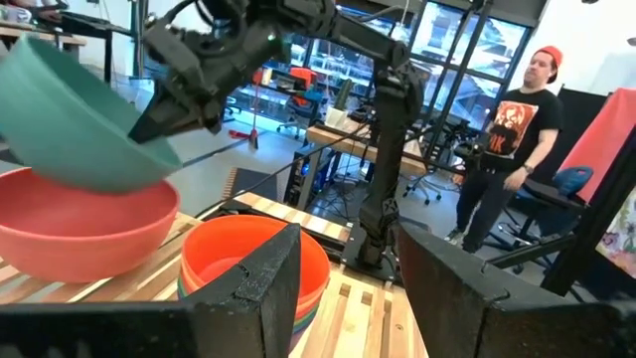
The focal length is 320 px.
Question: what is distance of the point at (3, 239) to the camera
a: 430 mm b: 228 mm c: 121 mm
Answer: b: 228 mm

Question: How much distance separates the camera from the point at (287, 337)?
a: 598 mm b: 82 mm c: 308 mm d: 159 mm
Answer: b: 82 mm

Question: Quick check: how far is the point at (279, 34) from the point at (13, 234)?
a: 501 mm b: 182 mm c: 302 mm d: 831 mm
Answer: c: 302 mm

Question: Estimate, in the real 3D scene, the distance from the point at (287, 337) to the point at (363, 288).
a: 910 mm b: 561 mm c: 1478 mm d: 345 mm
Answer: d: 345 mm

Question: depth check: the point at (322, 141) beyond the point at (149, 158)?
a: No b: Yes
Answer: b: Yes

